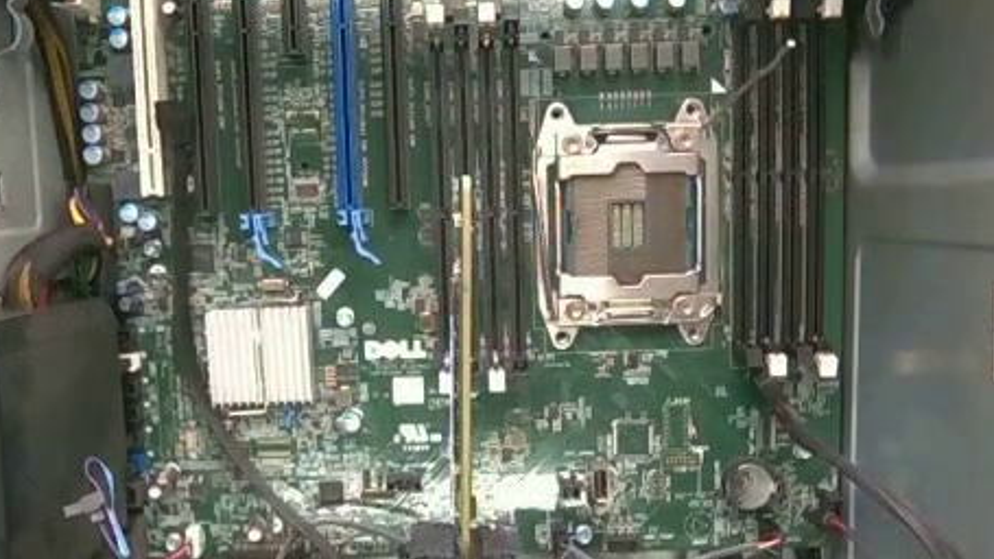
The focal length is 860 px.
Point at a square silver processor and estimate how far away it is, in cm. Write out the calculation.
Location: (625, 208)
Edges: (624, 123), (630, 323)
Span in the image = √((630 − 624)² + (323 − 123)²) = 200 px
True span ≈ 8.4 cm
Distance = focal length × true span ÷ span in the image = 860 × 8.4 ÷ 200 = 36.1 cm
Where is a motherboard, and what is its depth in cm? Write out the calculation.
Location: (595, 49)
Edges: (119, 200), (841, 177)
Span in the image = √((841 − 119)² + (200 − 177)²) = 722 px
True span ≈ 30.6 cm
Distance = focal length × true span ÷ span in the image = 860 × 30.6 ÷ 722 = 36.4 cm
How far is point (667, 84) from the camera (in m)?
0.358
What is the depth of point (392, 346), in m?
0.373
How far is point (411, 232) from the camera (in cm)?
36.9
